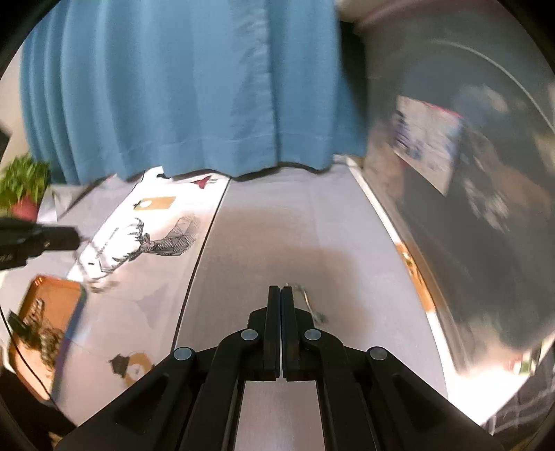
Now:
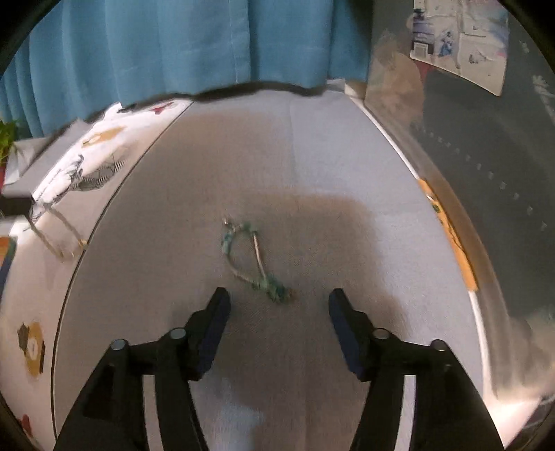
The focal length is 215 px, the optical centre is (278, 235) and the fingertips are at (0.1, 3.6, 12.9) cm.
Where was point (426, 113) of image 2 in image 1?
[405, 194]
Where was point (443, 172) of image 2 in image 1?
[414, 237]
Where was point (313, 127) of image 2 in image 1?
[328, 210]
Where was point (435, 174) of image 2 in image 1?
[410, 238]
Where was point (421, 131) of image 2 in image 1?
[402, 207]
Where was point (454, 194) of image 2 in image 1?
[420, 252]
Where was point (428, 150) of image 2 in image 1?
[406, 221]
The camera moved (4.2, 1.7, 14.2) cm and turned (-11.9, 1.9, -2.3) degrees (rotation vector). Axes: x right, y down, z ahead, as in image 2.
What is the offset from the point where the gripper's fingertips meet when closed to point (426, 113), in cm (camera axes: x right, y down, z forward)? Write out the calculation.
Same point in image 1: (405, 194)
Lens distortion: too large to triangulate
Depth by eye ≈ 18.4 cm
Right of the camera ≈ 18.3 cm
Down from the camera ≈ -15.0 cm
Offset = (right, down, depth) − fingertips = (18.3, -15.0, 18.4) − (0.1, 3.6, 12.9) = (18.2, -18.6, 5.5) cm
Between the fingers? no
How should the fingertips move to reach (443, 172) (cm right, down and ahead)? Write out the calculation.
Same point in image 1: (414, 237)
Lens distortion: too large to triangulate
Depth by eye ≈ 18.0 cm
Right of the camera ≈ 18.5 cm
Down from the camera ≈ -7.1 cm
Offset = (right, down, depth) − fingertips = (18.5, -7.1, 18.0) − (0.1, 3.6, 12.9) = (18.4, -10.7, 5.1) cm
Between the fingers? no
